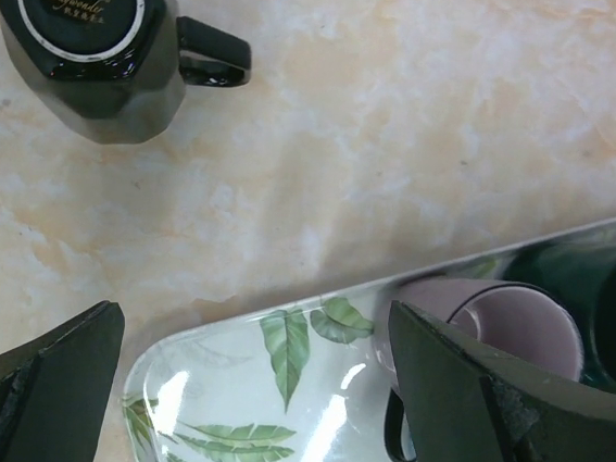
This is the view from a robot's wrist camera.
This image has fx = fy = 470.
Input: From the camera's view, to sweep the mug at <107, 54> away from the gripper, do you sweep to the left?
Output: yes
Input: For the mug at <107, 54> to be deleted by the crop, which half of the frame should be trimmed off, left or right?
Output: left
